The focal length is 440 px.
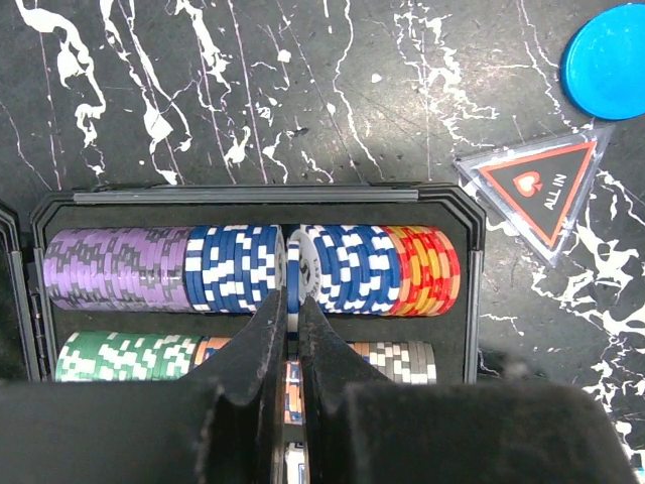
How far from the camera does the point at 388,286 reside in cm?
17.8

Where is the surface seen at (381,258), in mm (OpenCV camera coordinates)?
(23, 7, 177)

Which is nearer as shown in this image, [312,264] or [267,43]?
[312,264]

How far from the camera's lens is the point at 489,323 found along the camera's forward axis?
24.0 centimetres

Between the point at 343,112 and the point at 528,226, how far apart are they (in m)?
0.109

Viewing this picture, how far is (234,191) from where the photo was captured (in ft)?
0.627

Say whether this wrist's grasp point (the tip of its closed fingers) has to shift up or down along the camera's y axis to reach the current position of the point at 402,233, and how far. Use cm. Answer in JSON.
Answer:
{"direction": "up", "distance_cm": 2.3}

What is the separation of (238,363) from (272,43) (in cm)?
18.9

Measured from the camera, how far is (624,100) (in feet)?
0.683

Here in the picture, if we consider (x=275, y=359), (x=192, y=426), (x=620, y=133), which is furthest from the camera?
(x=620, y=133)

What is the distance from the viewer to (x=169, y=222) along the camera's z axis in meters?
0.193

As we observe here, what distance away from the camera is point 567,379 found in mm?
241

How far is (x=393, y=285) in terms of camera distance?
0.584 ft

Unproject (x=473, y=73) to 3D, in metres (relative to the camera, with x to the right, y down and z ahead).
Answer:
(0.074, -0.083, 0.218)

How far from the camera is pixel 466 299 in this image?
0.186 m

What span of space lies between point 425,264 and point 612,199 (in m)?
0.117

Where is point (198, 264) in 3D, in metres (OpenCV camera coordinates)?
(-0.052, 0.009, 0.178)

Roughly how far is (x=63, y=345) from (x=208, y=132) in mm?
130

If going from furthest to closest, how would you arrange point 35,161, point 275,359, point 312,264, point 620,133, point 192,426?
point 35,161 > point 620,133 > point 312,264 > point 275,359 > point 192,426

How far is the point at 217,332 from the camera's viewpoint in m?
0.199

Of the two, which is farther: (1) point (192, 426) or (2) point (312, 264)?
(2) point (312, 264)

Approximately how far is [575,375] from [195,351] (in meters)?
0.201

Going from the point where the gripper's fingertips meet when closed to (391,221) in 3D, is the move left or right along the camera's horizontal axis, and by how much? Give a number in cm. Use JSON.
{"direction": "right", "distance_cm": 3.9}

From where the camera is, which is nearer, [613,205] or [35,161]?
[613,205]

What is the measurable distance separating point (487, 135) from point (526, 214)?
0.044m

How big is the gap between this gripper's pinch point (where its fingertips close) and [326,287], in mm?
33

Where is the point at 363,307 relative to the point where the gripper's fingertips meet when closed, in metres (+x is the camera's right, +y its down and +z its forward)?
(0.027, 0.008, 0.036)
